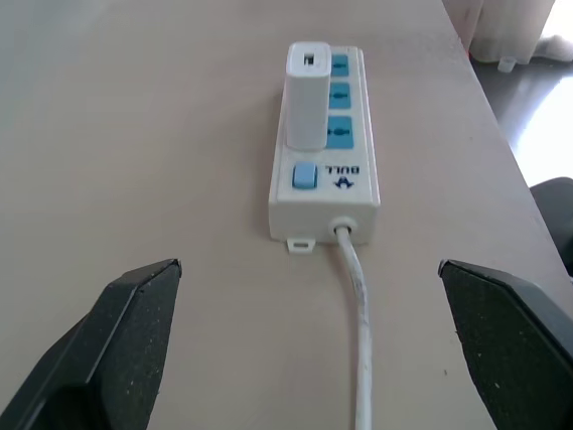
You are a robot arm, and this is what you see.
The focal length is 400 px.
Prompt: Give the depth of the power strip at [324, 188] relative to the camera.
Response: 19.7 cm, roughly.

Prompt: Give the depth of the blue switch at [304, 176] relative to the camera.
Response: 19.9 cm, roughly.

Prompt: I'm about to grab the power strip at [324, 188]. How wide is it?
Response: Something like 5.2 cm.

